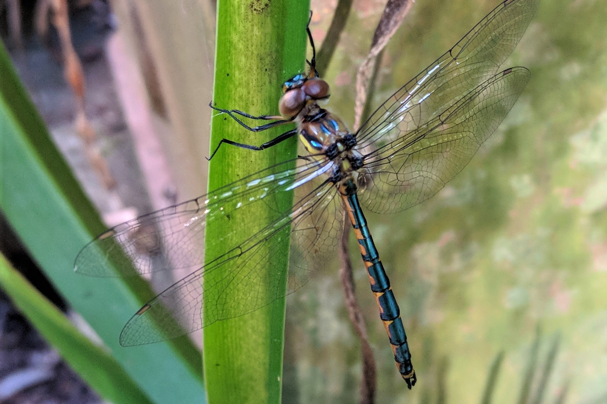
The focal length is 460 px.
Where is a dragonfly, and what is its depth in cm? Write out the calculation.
Position in the image: (323, 185)
Opposite edges: (122, 331), (538, 1)
Apparent span = √((538 - 122)² + (331 - 1)²) = 531 px
Physical span ≈ 7.3 cm
Depth = focal length × physical span / apparent span = 460 × 7.3 / 531 = 6.3 cm
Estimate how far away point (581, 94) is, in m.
0.079
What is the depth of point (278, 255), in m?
0.054
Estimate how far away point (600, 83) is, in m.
0.079
